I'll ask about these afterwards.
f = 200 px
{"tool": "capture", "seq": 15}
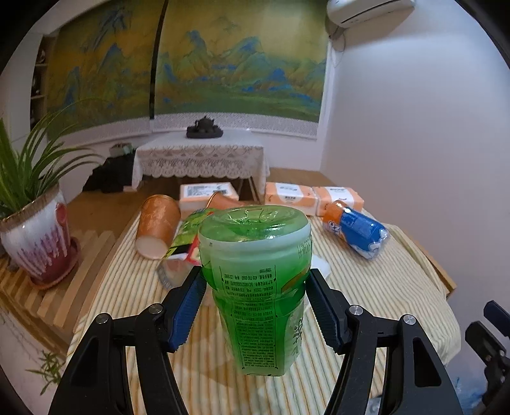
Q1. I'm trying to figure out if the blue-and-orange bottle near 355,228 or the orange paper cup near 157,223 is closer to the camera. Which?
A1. the orange paper cup

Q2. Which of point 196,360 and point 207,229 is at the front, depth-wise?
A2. Point 207,229, by the look of it.

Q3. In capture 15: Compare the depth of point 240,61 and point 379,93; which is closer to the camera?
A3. Point 379,93 sits closer.

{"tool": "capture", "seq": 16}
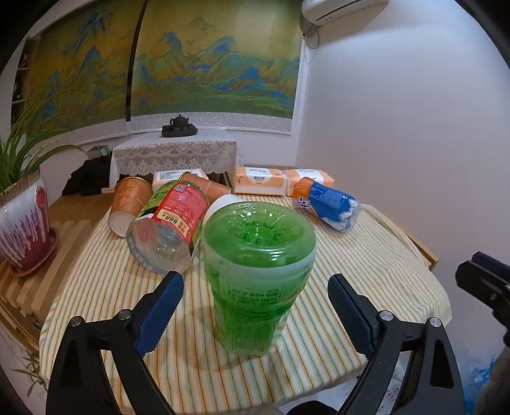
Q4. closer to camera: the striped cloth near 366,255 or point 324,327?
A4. Point 324,327, I think.

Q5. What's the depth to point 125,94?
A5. About 114.2 centimetres.

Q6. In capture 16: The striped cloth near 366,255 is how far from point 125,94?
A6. I'd say 190.3 centimetres.

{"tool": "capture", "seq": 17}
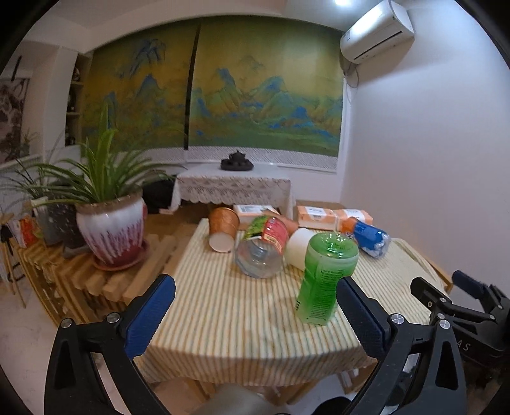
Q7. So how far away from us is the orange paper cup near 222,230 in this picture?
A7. It's roughly 38.9 centimetres from the lens.

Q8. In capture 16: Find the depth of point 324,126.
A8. 137.0 centimetres or so.

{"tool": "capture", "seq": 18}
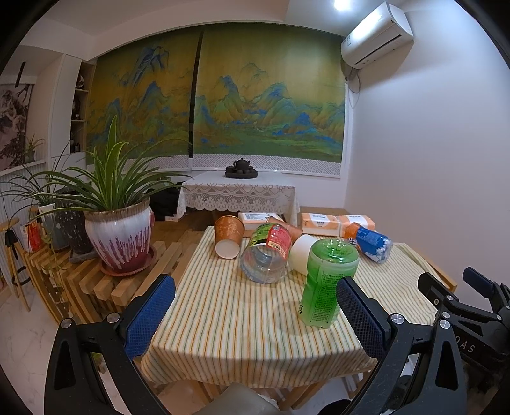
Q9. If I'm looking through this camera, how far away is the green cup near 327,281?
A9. The depth is 21.6 centimetres.

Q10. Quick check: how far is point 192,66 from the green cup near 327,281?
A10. 210.9 centimetres

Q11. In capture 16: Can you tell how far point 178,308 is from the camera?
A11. It's about 17.5 centimetres away.

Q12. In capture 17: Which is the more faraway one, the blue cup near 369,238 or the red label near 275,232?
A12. The blue cup is the more distant one.

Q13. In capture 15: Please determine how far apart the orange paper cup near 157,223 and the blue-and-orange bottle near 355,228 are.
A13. Around 32.0 centimetres.

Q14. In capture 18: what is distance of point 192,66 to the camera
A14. Approximately 143.8 centimetres.

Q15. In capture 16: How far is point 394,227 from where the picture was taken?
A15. Maybe 39.1 centimetres.

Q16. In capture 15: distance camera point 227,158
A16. I'd say 100.2 centimetres.

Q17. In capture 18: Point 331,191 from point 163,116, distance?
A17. Straight line: 187.2 centimetres.

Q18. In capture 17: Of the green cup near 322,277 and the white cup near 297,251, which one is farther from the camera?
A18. That's the white cup.

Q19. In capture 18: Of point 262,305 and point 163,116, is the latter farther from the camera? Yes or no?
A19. yes

